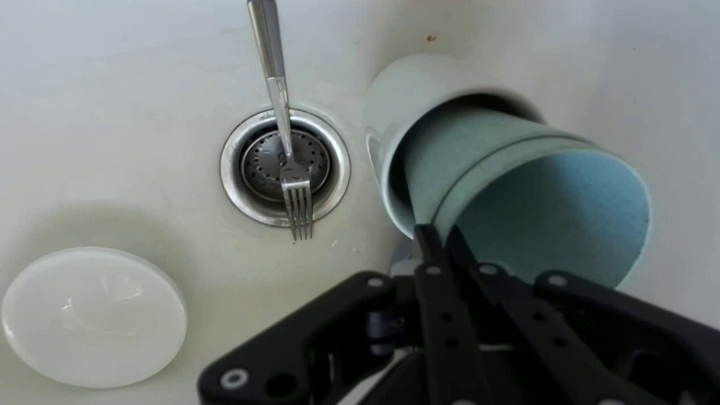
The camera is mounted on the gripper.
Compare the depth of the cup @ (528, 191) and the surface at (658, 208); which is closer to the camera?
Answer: the cup @ (528, 191)
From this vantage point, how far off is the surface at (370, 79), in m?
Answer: 0.335 m
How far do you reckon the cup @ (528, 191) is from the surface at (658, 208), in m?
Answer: 0.283 m
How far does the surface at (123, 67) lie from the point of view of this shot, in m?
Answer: 0.303 m
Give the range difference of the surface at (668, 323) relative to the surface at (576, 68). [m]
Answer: -0.250 m
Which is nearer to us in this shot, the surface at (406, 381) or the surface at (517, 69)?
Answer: the surface at (406, 381)
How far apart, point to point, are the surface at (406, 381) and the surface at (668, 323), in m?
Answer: 0.067 m
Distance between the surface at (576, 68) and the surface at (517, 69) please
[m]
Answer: 0.052 m
